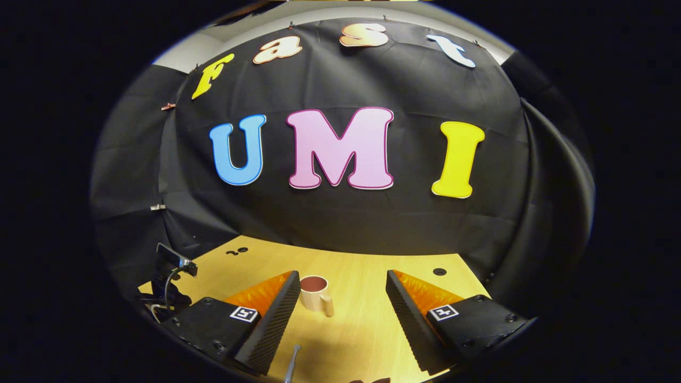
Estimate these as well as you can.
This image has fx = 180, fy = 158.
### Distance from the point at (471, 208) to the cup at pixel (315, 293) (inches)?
24.9

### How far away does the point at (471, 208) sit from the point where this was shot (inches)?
20.5

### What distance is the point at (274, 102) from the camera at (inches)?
20.9

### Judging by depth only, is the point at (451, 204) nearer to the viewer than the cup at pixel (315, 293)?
no

